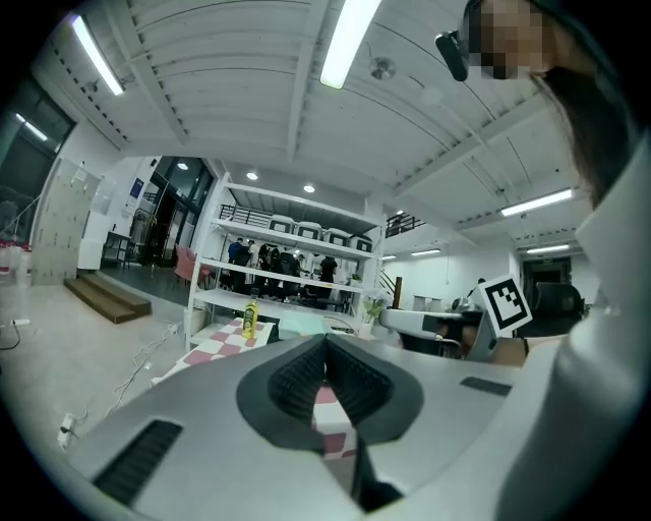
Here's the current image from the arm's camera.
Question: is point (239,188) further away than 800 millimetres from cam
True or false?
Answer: True.

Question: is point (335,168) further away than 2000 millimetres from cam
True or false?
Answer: True.

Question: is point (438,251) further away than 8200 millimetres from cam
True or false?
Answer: False.

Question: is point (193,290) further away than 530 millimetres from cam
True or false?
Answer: True.

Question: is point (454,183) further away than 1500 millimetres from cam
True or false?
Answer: True.

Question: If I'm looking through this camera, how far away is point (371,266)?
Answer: It's 218.8 centimetres away.

